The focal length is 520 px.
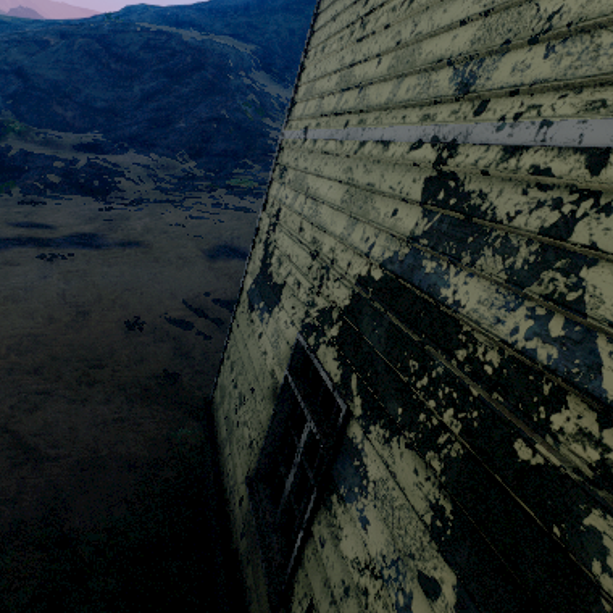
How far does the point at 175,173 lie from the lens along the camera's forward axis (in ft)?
78.7

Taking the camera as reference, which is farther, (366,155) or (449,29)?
(366,155)

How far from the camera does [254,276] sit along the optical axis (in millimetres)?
6904

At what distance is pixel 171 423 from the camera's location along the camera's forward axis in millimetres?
9229

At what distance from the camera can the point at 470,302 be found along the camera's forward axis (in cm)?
219

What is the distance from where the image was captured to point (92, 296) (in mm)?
12618

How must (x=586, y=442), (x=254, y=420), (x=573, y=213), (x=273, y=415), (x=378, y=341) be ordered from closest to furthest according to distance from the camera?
1. (x=586, y=442)
2. (x=573, y=213)
3. (x=378, y=341)
4. (x=273, y=415)
5. (x=254, y=420)

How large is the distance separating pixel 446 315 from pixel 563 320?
2.45ft

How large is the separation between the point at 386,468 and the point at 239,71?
112 feet

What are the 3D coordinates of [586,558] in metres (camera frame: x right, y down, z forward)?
(0.80, 0.72, 1.34)

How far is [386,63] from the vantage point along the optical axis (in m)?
3.91

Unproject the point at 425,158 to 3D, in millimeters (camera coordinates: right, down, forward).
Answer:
(685, -834, 2915)

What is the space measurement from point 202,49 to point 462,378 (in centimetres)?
3460

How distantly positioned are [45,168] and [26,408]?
1697 centimetres

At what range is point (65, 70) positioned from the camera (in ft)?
106

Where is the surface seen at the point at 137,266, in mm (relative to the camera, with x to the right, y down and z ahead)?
(-4323, -998, 14544)

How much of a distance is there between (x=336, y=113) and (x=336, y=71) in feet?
2.09

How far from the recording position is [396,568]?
2275mm

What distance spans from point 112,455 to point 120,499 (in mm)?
1013

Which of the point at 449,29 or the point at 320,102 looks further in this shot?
the point at 320,102

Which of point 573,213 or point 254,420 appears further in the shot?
point 254,420

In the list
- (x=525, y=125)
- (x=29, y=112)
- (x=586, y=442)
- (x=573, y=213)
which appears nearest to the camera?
(x=586, y=442)

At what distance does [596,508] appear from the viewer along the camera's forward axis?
135cm
